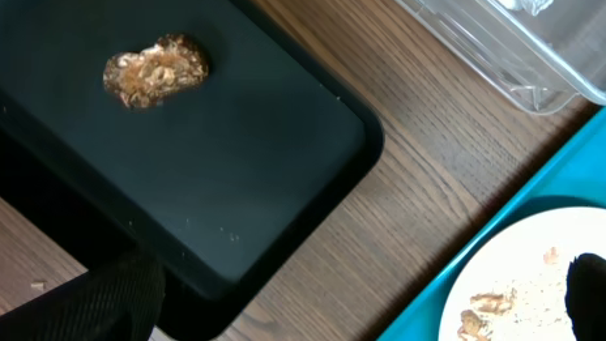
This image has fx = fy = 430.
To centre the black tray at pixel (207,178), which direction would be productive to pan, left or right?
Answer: left
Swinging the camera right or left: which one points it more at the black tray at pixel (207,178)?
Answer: left
